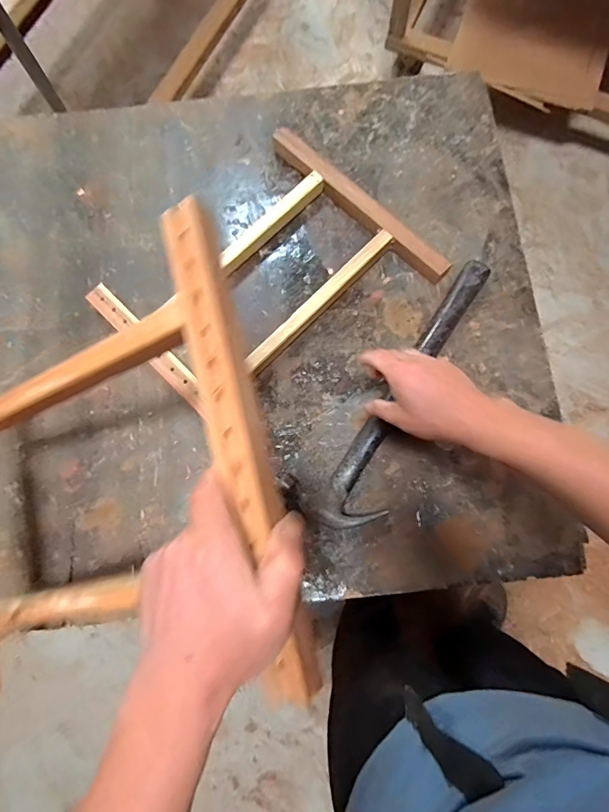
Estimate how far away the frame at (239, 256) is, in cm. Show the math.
Opposite edges: (163, 378), (375, 198)
Actual size ≈ 38.6 cm
Apparent size = √((375 - 163)² + (378 - 198)²) = 278 px
Focal length ≈ 460 px
Distance from the camera = focal length · actual size / apparent size = 460 · 38.6 / 278 = 63.9 cm
